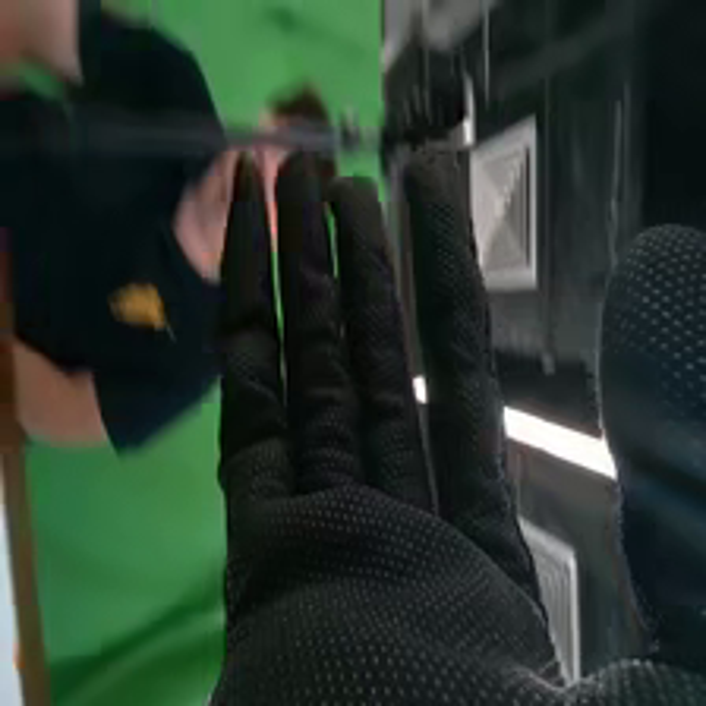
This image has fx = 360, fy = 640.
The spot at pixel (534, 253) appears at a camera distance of 1.95 metres.
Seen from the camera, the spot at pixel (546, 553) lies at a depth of 2.05 metres.
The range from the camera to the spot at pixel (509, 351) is 2.22 metres.
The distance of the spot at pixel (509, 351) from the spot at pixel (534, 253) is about 0.41 metres.
